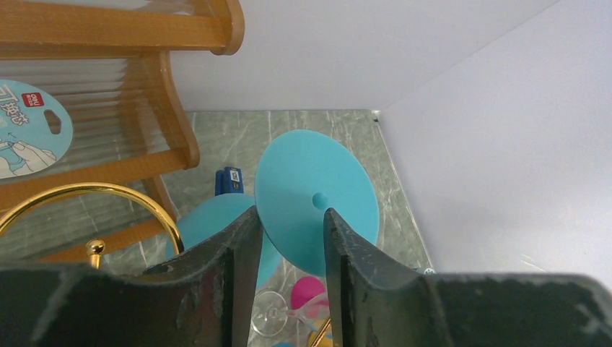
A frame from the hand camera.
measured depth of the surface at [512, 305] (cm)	3
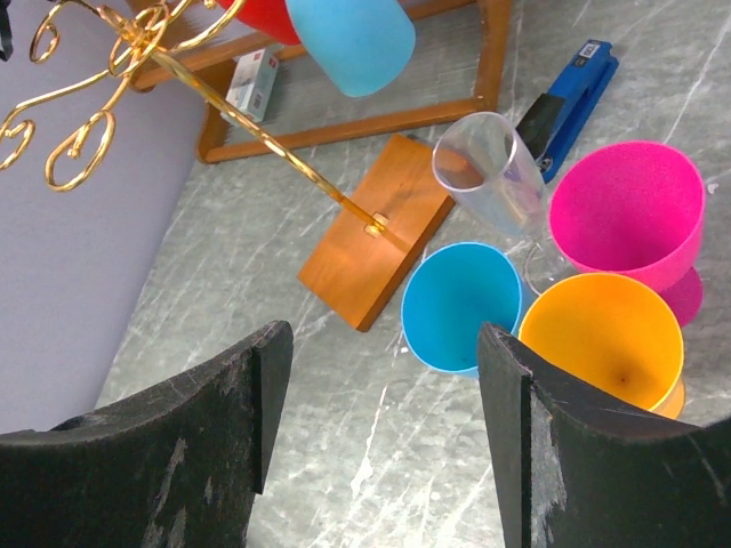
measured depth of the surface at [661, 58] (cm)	45
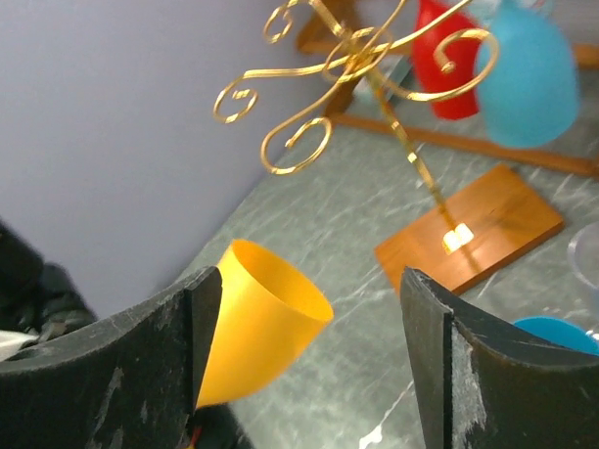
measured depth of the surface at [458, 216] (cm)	54
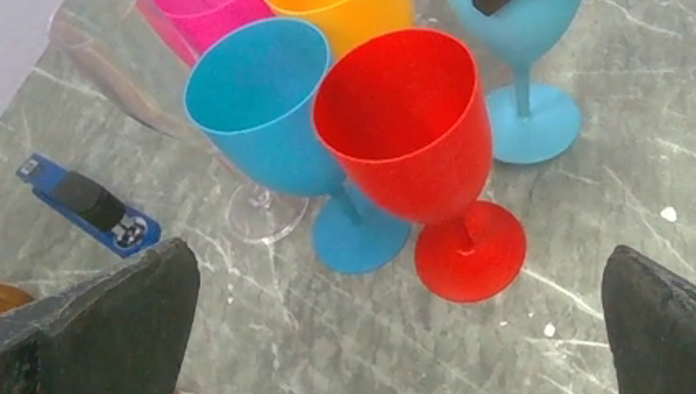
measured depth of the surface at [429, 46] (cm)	36
